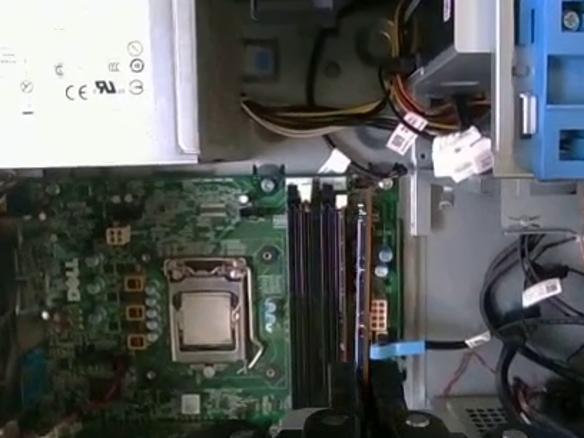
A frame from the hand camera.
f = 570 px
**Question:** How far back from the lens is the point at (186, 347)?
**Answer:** Its depth is about 356mm.

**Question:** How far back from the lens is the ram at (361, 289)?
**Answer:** Its depth is about 342mm.

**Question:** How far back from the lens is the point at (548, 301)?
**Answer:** Its depth is about 342mm.

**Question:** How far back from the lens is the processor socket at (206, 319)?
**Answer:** Its depth is about 354mm.

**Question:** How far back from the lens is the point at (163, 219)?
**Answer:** Its depth is about 353mm.

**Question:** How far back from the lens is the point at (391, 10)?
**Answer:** Its depth is about 343mm.

